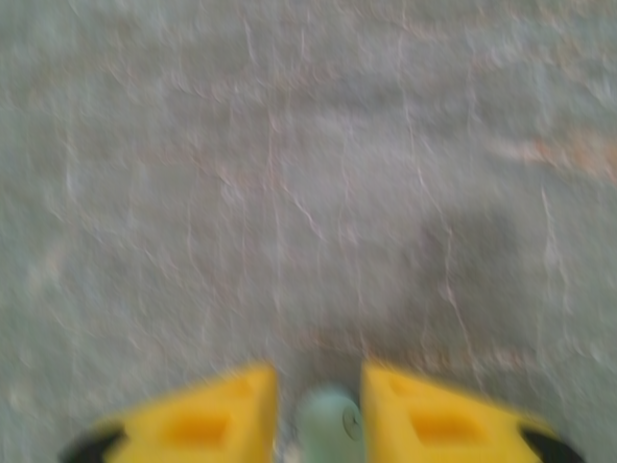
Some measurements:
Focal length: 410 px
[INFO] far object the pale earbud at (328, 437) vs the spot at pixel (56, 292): The spot at pixel (56, 292).
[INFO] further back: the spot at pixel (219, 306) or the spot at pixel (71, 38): The spot at pixel (71, 38).
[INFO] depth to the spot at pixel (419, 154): 10.2 centimetres.
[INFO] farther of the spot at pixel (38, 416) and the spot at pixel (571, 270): The spot at pixel (38, 416).
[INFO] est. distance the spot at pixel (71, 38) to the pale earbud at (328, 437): 15.2 centimetres.
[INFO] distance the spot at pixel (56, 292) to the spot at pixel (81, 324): 1.5 centimetres.
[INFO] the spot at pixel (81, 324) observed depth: 13.3 centimetres.
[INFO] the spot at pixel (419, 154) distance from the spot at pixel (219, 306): 6.9 centimetres.
